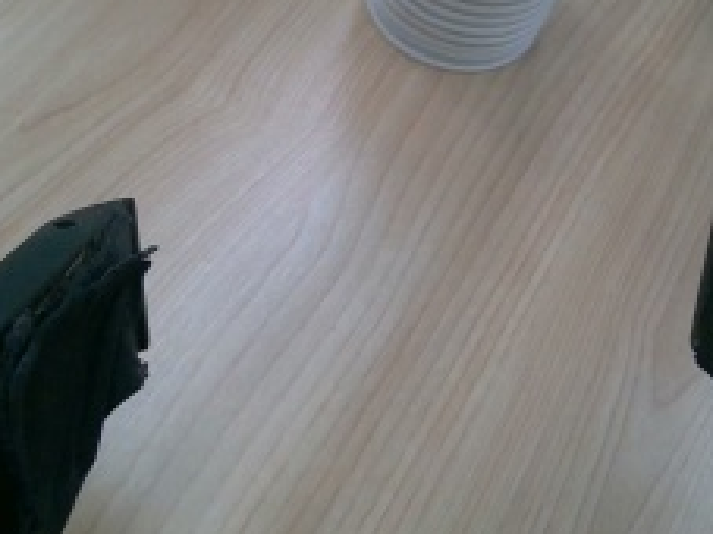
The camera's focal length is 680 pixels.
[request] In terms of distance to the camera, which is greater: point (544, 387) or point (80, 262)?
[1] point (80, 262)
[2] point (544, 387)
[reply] 2
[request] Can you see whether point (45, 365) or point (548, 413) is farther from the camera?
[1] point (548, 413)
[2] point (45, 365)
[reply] 1
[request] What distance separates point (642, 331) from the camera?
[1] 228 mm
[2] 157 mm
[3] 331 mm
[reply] 1
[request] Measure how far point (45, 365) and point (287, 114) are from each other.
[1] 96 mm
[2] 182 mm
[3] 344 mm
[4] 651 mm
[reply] 2
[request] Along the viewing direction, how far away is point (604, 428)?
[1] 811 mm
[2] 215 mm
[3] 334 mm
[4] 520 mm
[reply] 2
